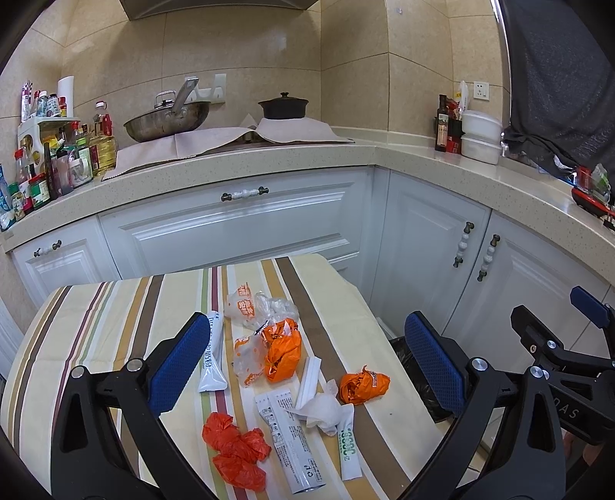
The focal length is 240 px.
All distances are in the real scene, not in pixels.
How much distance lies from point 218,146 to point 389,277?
689 millimetres

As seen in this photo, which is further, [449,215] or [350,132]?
[350,132]

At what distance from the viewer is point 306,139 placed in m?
0.632

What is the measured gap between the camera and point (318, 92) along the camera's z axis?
1069 mm

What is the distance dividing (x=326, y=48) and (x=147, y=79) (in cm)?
88.7

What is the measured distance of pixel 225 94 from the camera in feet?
2.770

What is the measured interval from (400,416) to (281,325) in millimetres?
194

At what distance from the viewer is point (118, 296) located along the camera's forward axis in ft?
1.280

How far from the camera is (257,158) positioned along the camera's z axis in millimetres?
535

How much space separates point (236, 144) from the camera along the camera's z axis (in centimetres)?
56.9

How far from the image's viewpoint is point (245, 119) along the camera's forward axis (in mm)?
886

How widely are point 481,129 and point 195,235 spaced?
3.400 ft

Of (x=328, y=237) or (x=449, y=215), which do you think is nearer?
(x=449, y=215)

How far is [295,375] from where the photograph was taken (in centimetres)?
28.1

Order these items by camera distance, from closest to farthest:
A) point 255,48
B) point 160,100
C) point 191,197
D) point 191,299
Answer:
1. point 191,299
2. point 191,197
3. point 160,100
4. point 255,48

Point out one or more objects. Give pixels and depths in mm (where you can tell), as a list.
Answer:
- smaller orange wrapper (363, 387): 227 mm
- crumpled orange wrapper (283, 350): 261 mm
- striped tablecloth (96, 323)
- red plastic bag (235, 446): 162 mm
- white tissue (321, 410): 204 mm
- black pot (283, 109): 753 mm

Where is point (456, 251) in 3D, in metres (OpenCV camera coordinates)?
(0.378, 0.008, 0.525)

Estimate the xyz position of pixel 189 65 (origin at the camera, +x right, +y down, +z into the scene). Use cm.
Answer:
(-53.9, -82.5, 73.1)
